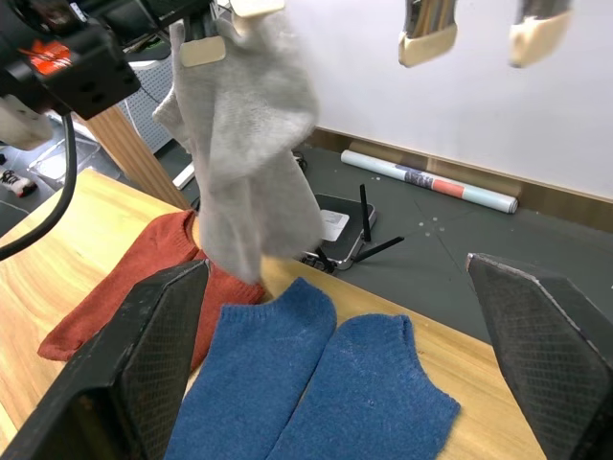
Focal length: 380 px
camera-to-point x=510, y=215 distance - 43 in
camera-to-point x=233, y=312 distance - 13 in
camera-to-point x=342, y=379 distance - 11 in
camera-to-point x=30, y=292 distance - 18 in
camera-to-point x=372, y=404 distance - 10 in
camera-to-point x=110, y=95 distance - 7 in
